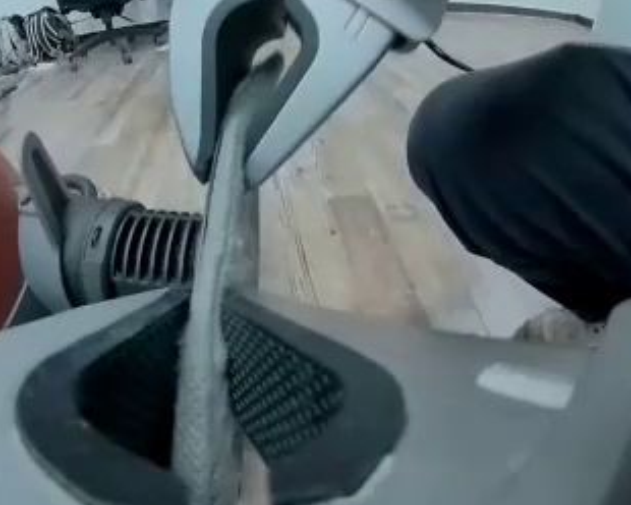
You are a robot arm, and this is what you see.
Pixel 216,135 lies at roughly 13 cm from the camera.
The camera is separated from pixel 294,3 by 11 cm.
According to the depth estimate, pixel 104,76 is 115 cm from the camera.
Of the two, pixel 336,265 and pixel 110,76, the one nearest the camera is pixel 336,265.
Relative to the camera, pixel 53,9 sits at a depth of 119 cm.
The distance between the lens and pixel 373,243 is 65 cm.
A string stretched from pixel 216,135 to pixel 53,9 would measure 266 cm.
